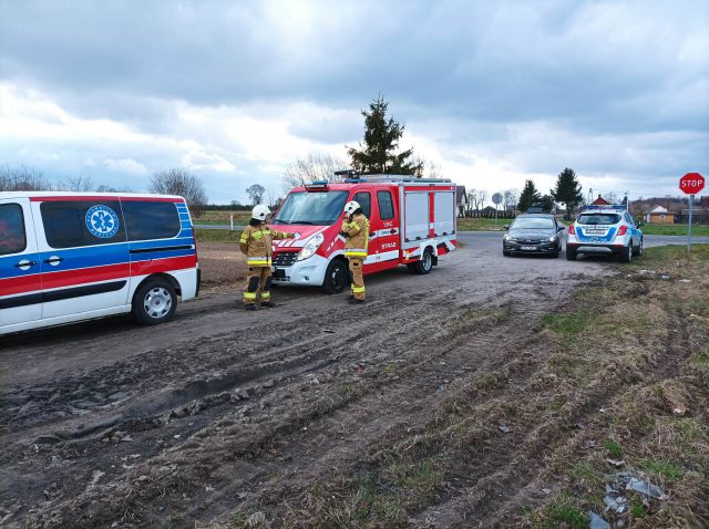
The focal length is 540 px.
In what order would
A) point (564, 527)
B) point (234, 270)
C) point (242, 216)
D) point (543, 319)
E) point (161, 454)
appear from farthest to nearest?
point (242, 216) > point (234, 270) > point (543, 319) > point (161, 454) > point (564, 527)

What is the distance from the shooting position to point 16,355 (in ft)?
21.4

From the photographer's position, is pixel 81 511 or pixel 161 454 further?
pixel 161 454

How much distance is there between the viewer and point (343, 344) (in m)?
6.86

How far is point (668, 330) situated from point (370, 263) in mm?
5898

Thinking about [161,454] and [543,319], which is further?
[543,319]

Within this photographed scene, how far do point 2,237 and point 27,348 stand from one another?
144cm

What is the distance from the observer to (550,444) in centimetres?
408

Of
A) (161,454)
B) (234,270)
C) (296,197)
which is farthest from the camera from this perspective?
(234,270)

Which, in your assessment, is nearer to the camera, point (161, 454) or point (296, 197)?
point (161, 454)

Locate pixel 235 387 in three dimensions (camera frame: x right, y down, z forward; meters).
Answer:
(-1.18, 1.22, 5.36)

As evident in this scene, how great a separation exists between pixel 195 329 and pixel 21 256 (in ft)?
7.71

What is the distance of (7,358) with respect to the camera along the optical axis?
6398mm

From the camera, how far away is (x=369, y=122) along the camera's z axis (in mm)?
26203

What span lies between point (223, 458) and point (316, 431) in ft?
2.60

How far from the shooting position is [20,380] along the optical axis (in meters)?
5.60

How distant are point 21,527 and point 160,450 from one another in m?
1.04

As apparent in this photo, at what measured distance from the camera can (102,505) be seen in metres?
3.28

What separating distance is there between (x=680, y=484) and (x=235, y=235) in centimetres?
2630

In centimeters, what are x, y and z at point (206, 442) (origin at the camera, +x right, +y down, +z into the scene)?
(-112, 135, 411)

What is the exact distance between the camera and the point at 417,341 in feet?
23.0

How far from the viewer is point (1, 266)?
252 inches

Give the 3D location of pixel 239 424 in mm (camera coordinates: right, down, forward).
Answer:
(-934, 1304, 4418)
